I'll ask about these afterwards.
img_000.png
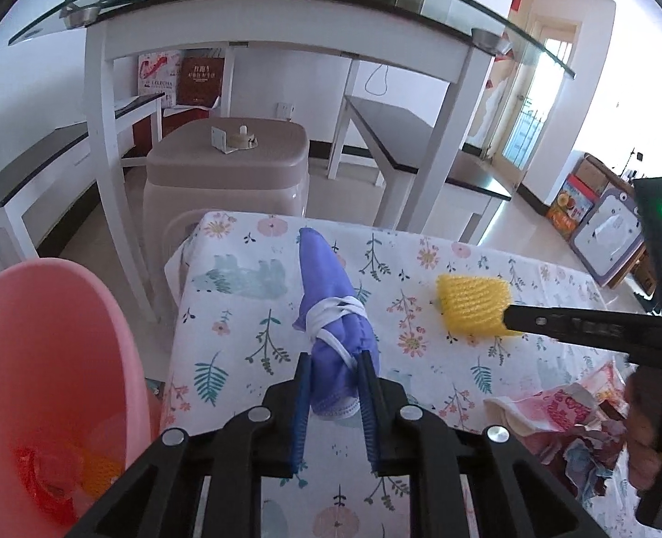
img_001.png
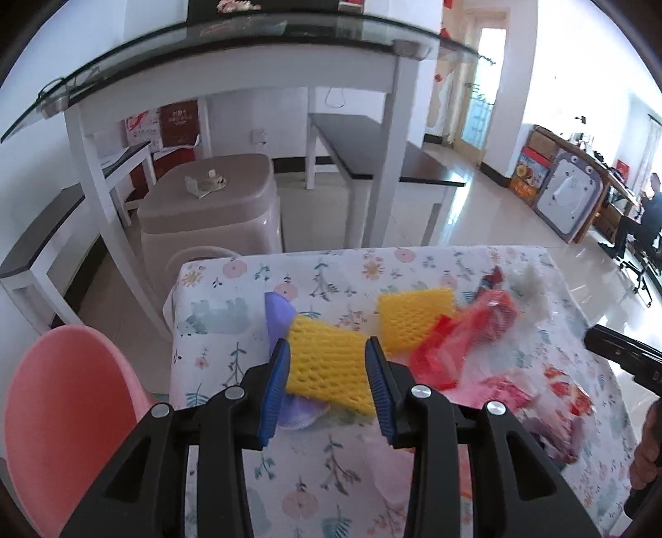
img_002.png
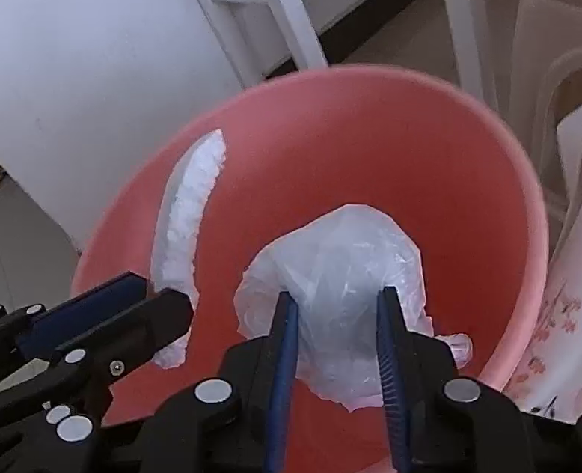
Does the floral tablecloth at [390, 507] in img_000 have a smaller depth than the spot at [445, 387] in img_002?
nope
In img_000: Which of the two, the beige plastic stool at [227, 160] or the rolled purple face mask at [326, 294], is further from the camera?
the beige plastic stool
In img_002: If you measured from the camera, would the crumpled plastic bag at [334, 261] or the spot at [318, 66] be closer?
the crumpled plastic bag at [334, 261]
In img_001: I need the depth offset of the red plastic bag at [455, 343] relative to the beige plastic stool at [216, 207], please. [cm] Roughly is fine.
-22 centimeters
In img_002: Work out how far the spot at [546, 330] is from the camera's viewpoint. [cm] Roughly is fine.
15 centimeters
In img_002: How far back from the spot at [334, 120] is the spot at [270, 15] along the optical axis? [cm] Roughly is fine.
73 centimeters
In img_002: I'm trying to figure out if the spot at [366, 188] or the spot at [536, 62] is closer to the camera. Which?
the spot at [366, 188]
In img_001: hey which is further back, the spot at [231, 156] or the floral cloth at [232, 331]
the spot at [231, 156]
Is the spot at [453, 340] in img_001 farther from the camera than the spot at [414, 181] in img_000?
nope
